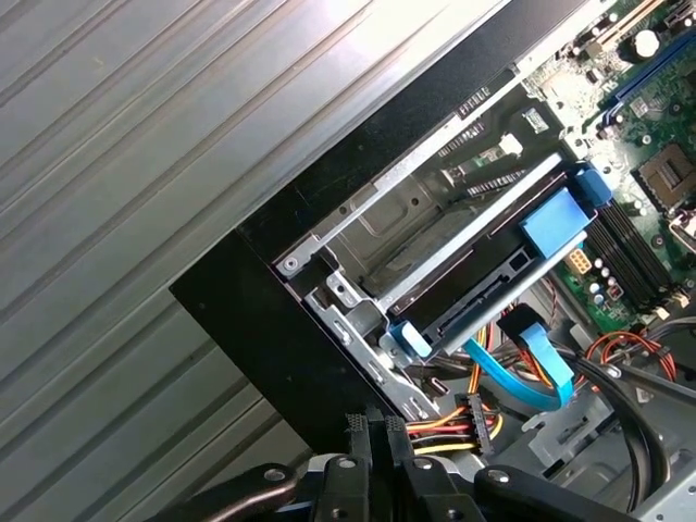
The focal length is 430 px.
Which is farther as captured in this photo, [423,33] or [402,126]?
[423,33]

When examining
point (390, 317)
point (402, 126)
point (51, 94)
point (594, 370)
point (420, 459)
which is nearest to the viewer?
point (420, 459)

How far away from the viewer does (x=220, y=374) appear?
0.343 meters

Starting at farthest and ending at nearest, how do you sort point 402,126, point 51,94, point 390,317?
point 51,94
point 390,317
point 402,126

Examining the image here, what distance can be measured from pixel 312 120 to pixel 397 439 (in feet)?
0.879

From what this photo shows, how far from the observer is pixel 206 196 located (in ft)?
1.096

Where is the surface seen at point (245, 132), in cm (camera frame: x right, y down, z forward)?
(-8.0, -10.5, 33.4)

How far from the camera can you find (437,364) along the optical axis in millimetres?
279

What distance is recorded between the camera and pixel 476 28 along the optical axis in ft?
0.546

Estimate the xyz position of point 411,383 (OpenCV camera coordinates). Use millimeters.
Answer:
(27, 49, 182)

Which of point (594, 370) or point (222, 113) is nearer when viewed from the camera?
point (594, 370)

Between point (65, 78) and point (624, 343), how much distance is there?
481 mm

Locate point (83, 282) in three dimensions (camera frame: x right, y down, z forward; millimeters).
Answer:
(-205, 12, 330)

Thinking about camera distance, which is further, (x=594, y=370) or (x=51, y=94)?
(x=51, y=94)

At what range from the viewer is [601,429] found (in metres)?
0.352

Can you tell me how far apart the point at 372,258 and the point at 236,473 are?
0.207 meters

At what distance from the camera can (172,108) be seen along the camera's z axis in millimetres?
328

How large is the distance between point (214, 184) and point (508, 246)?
0.232 meters

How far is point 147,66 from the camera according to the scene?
12.75 inches

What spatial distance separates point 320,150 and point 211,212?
0.098 meters

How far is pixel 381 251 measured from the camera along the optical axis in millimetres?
342

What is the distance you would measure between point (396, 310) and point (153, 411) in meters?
0.248

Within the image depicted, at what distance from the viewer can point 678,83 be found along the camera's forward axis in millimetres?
338
